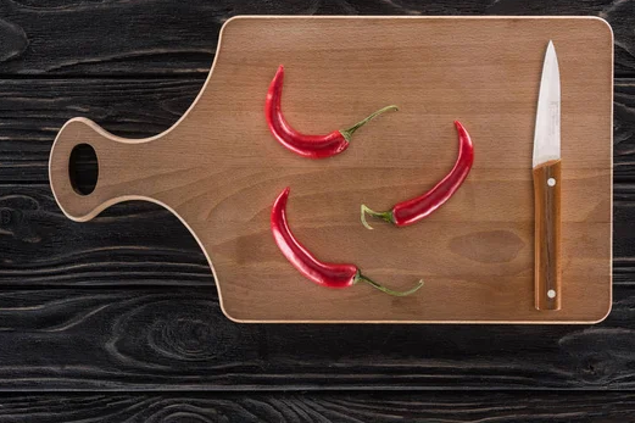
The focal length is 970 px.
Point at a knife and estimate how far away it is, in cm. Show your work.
Pixel: (547, 187)
Edges: (547, 309), (550, 40)
Apparent size = √((550 - 547)² + (309 - 40)²) = 269 px
True size ≈ 19.5 cm
Distance = focal length · true size / apparent size = 970 · 19.5 / 269 = 70.3 cm
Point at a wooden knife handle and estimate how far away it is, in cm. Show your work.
Pixel: (547, 234)
Edges: (547, 309), (549, 161)
Apparent size = √((549 - 547)² + (309 - 161)²) = 148 px
True size ≈ 10.7 cm
Distance = focal length · true size / apparent size = 970 · 10.7 / 148 = 70.1 cm
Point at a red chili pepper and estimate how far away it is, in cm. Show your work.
Pixel: (312, 262)
Edges: (272, 226), (405, 295)
Apparent size = √((405 - 272)² + (295 - 226)²) = 150 px
True size ≈ 11.0 cm
Distance = focal length · true size / apparent size = 970 · 11.0 / 150 = 71.1 cm
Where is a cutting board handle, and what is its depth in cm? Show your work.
Pixel: (109, 168)
Edges: (49, 171), (146, 168)
Apparent size = √((146 - 49)² + (171 - 168)²) = 97 px
True size ≈ 7.3 cm
Distance = focal length · true size / apparent size = 970 · 7.3 / 97 = 73.0 cm
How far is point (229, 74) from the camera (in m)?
0.717
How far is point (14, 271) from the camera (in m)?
0.758
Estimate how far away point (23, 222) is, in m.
0.755
